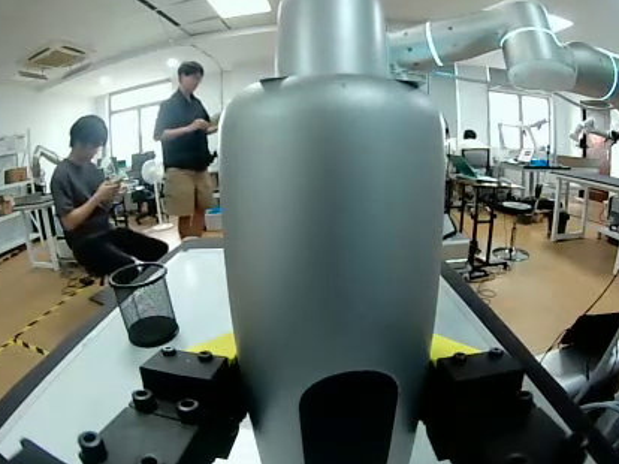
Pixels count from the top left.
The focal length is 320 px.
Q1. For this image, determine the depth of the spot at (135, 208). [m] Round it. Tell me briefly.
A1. Roughly 5.0 metres from the viewpoint.

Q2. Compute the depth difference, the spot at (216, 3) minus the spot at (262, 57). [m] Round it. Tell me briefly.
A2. Estimated -2.0 metres.

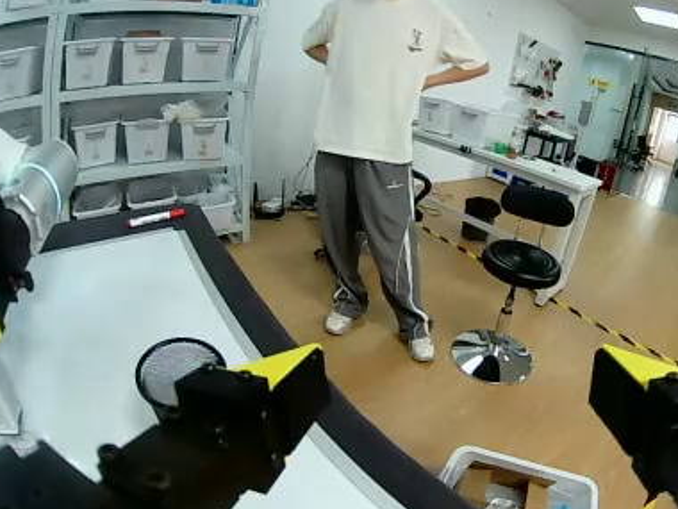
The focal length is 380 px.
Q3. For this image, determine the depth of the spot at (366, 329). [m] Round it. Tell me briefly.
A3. Roughly 1.7 metres from the viewpoint.

